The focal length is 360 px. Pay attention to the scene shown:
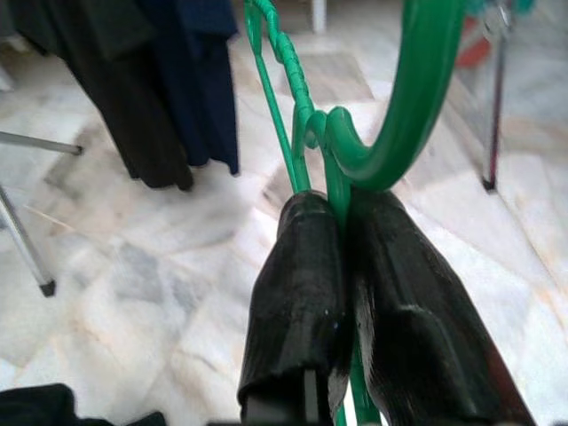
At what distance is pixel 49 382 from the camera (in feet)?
2.47

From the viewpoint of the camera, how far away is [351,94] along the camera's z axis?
3.732 ft

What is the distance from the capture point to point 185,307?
0.81 meters

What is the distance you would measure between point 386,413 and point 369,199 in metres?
0.04

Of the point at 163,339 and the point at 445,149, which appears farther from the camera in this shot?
the point at 445,149

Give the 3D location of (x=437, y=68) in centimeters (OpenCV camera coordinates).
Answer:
(2.6, -2.4, 6.1)

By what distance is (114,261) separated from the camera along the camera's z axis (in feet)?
2.92

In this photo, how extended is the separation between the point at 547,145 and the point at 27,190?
4.848 feet

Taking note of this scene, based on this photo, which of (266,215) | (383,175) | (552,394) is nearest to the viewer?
(383,175)

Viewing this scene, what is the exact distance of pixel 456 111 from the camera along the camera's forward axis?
1.06 meters

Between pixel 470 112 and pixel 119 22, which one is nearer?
pixel 119 22

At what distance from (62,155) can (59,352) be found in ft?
2.02

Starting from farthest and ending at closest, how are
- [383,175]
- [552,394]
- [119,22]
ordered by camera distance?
1. [552,394]
2. [119,22]
3. [383,175]

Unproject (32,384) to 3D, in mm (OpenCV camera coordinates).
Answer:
(-529, 369, 755)

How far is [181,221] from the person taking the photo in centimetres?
93.1

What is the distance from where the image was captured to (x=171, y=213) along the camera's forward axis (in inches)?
37.30

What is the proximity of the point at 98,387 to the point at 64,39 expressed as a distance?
658 mm

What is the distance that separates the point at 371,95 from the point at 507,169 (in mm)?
445

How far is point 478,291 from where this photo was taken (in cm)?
77.8

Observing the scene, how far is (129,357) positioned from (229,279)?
266 millimetres

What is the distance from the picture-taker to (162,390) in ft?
2.37

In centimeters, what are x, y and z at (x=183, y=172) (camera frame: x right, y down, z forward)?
(-22.3, -8.3, 79.8)
